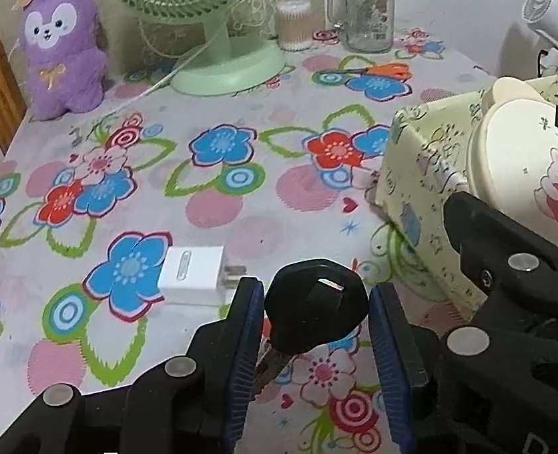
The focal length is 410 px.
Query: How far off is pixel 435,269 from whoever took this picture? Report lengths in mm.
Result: ~274 mm
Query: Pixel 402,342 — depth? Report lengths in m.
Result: ~0.082 m
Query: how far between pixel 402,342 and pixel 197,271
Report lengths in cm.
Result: ~22.5 cm
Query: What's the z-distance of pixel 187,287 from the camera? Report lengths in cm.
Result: ~28.3 cm
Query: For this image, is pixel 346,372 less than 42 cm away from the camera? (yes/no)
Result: yes
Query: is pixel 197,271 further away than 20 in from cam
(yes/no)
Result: no
